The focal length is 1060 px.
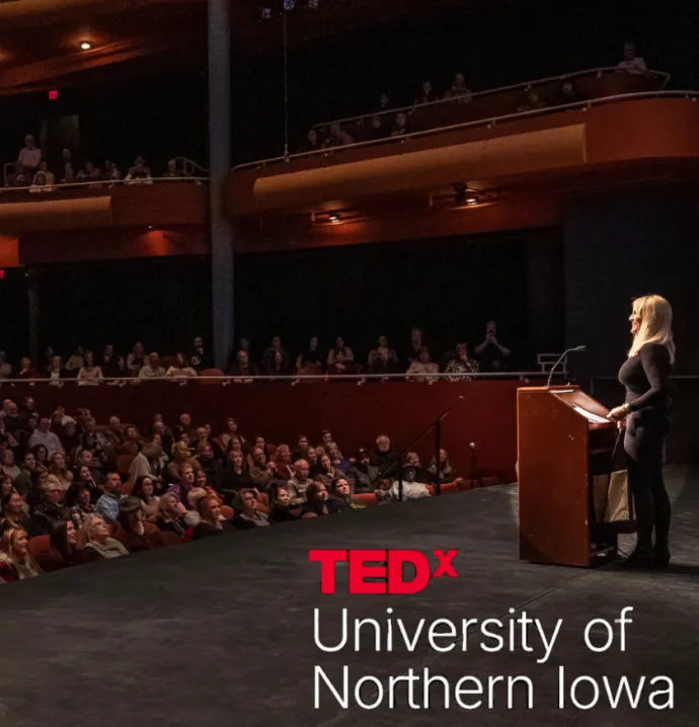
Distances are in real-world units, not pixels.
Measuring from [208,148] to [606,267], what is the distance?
335 inches

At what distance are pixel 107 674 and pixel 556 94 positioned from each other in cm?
1064

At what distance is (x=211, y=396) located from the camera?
42.6 feet

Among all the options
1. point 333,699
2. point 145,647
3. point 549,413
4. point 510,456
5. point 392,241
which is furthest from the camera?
point 392,241

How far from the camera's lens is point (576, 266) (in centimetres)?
1272

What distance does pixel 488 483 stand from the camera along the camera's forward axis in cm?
1055

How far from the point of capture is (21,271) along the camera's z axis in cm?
1894

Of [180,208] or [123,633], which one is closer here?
[123,633]

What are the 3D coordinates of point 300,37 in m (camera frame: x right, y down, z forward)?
(-0.75, -4.98, 16.23)

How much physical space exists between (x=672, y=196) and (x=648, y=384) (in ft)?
26.3

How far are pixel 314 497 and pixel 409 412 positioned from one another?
4354 millimetres

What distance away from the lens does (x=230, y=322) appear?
1572 centimetres

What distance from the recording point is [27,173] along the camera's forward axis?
17172mm

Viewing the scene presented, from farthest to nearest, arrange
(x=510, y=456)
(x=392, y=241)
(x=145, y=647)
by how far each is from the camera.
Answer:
1. (x=392, y=241)
2. (x=510, y=456)
3. (x=145, y=647)

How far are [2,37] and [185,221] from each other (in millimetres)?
4463

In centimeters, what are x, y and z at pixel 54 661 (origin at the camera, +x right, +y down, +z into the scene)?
(-91, 92, 328)

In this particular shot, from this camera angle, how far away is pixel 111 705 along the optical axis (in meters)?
2.86

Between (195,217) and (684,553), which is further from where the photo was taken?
(195,217)

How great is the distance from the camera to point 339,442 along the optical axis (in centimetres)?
1241

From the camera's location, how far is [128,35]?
1697 centimetres

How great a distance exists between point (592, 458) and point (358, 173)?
30.2 ft

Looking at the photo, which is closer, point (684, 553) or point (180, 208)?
point (684, 553)

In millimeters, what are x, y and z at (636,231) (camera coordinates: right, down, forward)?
(3268, -1504, 12086)
